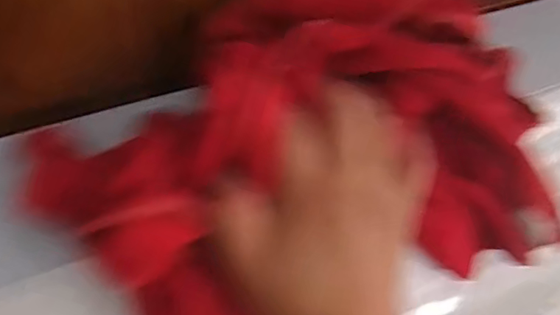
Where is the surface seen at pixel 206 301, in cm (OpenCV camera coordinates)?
(-3.1, 6.1, 21.4)

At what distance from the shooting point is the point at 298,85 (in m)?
0.240

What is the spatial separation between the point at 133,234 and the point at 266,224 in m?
0.055

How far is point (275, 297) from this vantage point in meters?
0.217

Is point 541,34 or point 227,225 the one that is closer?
point 227,225

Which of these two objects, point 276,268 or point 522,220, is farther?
point 522,220

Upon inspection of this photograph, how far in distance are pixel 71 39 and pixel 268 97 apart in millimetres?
87

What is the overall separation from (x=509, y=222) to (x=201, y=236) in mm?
187

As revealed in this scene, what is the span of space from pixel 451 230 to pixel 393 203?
0.222 ft

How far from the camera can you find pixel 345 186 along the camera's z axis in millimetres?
235

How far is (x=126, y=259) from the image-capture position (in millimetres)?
207

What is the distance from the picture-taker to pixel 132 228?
204 mm

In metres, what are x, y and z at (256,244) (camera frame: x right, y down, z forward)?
(-0.010, 0.037, 0.219)

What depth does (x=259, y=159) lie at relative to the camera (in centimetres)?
22.5

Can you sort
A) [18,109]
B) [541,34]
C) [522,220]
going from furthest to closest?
1. [541,34]
2. [522,220]
3. [18,109]

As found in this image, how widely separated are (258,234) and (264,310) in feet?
0.108

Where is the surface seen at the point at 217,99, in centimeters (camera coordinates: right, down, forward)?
(-2.6, -2.3, 22.1)

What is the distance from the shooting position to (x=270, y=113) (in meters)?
0.229

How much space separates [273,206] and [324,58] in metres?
0.077

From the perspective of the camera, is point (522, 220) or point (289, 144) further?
point (522, 220)

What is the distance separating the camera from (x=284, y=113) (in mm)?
232

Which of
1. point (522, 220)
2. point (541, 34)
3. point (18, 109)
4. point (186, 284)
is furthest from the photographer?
point (541, 34)

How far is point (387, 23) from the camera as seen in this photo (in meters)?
0.272
